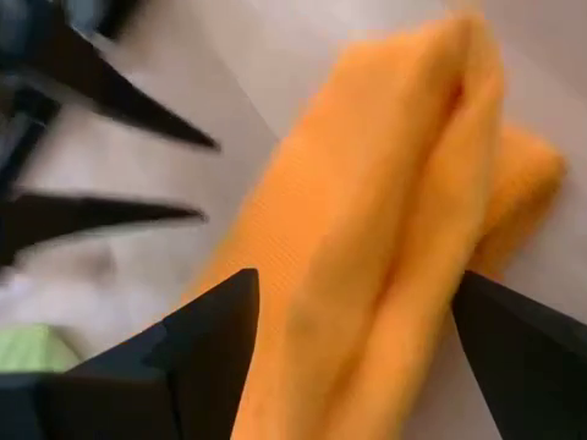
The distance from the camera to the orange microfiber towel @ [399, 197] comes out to 122 millimeters.
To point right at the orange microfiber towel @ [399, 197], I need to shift 11 millimeters to the right and 20 millimeters up.
